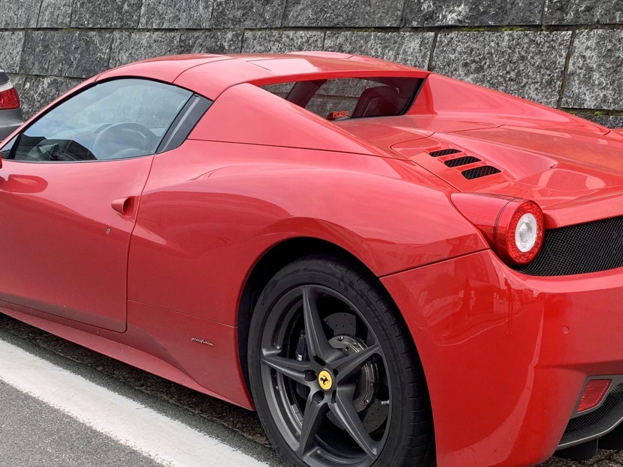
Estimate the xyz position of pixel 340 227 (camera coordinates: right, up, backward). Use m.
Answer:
(0.09, 0.02, -3.16)

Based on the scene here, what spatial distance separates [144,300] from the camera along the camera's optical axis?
3965 mm

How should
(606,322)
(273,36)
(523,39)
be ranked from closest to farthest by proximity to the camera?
(606,322) < (523,39) < (273,36)

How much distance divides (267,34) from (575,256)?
756 centimetres

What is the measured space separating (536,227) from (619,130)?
4.50ft

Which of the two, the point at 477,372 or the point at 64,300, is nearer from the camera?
the point at 477,372

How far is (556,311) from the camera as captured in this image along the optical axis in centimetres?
282

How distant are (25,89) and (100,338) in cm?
966

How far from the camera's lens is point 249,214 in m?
3.49

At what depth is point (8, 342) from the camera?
5.22 meters

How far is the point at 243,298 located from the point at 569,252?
1.16m

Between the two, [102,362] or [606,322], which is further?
[102,362]

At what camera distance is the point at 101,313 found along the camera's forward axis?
4.23 m

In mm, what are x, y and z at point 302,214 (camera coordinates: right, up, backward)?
(-28, 57, -3287)

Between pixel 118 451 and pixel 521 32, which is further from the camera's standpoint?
pixel 521 32

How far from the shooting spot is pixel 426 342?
2.95 metres

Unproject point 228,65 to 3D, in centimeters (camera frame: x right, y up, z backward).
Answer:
(-32, 64, -412)

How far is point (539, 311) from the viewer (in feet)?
9.22

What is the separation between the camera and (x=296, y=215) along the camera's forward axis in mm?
3307

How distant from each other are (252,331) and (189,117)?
92 centimetres

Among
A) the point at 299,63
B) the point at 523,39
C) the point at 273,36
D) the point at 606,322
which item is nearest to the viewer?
the point at 606,322

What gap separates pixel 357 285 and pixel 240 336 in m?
0.64

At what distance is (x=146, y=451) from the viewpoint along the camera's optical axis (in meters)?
3.81
